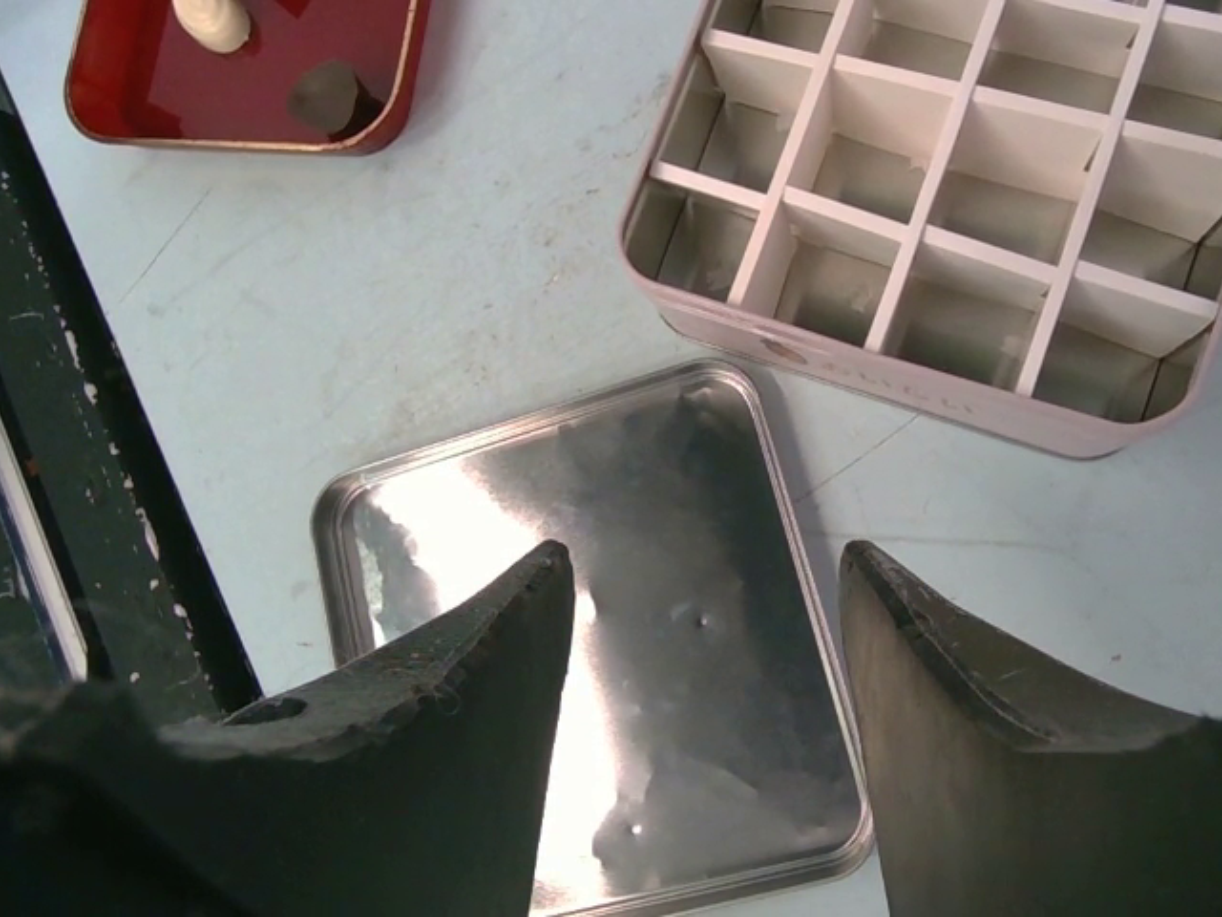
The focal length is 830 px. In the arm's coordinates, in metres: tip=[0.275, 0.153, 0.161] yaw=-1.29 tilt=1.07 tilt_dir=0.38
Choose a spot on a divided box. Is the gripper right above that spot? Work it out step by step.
Divided box: at (881, 373)
Where the gripper would land: (787, 580)
Error right in the picture: about 0.035 m
Error up in the picture: about 0.062 m
Picture right, in the arm's axes = (cos(yaw), sin(yaw)) = (cos(-1.29), sin(-1.29)) = (0.277, -0.961)
Picture up, in the arm's axes = (-sin(yaw), cos(yaw)) = (0.961, 0.277)
Move = error right * picture right + error up * picture up = 0.035 * (0.277, -0.961) + 0.062 * (0.961, 0.277) = (0.069, -0.016) m
Target = tip + move = (0.275, 0.153) + (0.069, -0.016) = (0.344, 0.137) m
Length of the move = sqrt(0.069^2 + (-0.016)^2) = 0.071 m
Lined up (within 0.02 m)? 0.071 >= 0.02, so no
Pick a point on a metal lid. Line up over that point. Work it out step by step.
Metal lid: at (461, 516)
Where the gripper would land: (787, 580)
Error right in the picture: about -0.128 m
Error up in the picture: about 0.025 m
Picture right, in the arm's axes = (cos(yaw), sin(yaw)) = (cos(-1.29), sin(-1.29)) = (0.277, -0.961)
Picture up, in the arm's axes = (-sin(yaw), cos(yaw)) = (0.961, 0.277)
Move = error right * picture right + error up * picture up = -0.128 * (0.277, -0.961) + 0.025 * (0.961, 0.277) = (-0.011, 0.130) m
Target = tip + move = (0.275, 0.153) + (-0.011, 0.130) = (0.264, 0.283) m
Length of the move = sqrt((-0.011)^2 + 0.130^2) = 0.130 m
Lined up to begin with (within 0.02 m)? 0.130 >= 0.02, so no
